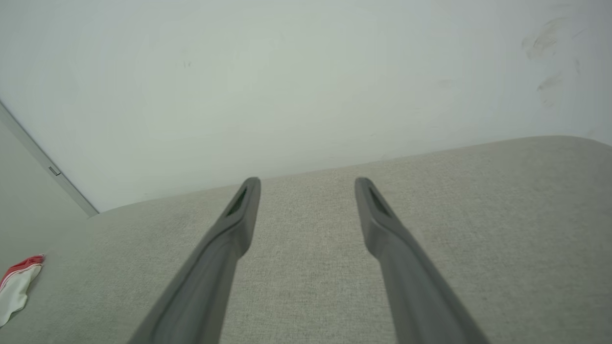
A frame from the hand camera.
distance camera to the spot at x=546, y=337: 16.4 cm.
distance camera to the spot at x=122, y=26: 52.8 cm.
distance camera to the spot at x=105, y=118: 66.6 cm.
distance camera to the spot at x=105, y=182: 80.6 cm.
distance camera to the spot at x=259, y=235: 33.7 cm.
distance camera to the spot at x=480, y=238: 24.6 cm.
